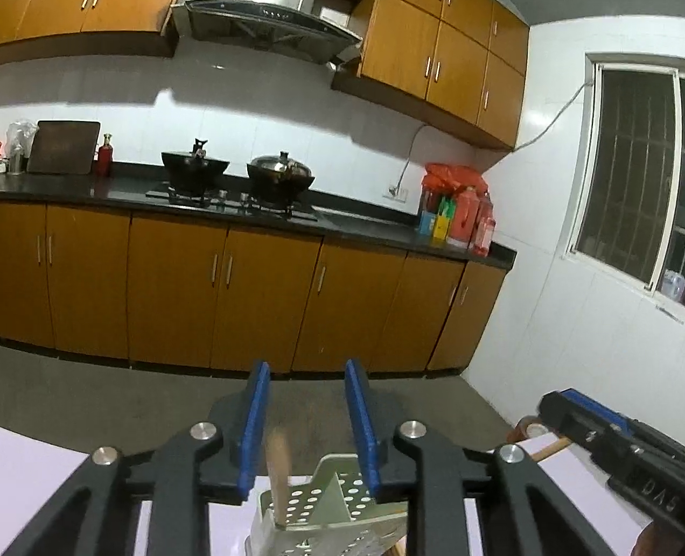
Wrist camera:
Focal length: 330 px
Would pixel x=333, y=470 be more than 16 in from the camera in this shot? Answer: no
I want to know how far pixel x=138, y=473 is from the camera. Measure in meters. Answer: 0.062 m
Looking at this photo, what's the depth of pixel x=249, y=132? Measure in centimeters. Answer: 159.6 cm
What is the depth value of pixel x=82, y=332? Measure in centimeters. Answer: 108.1 cm
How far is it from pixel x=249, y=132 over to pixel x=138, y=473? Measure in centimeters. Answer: 179.8 cm
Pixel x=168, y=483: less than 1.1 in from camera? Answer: no
